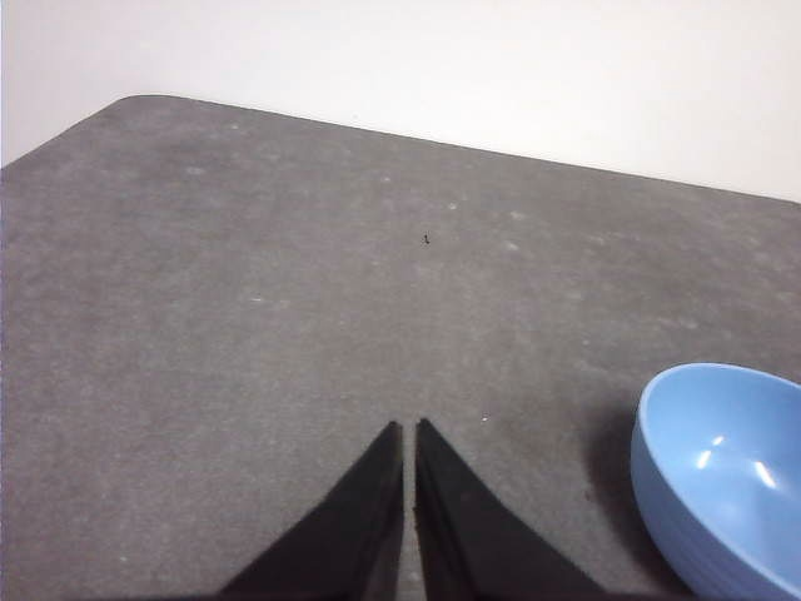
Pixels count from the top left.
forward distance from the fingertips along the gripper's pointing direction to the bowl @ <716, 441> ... 0.145 metres
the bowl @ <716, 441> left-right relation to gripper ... right
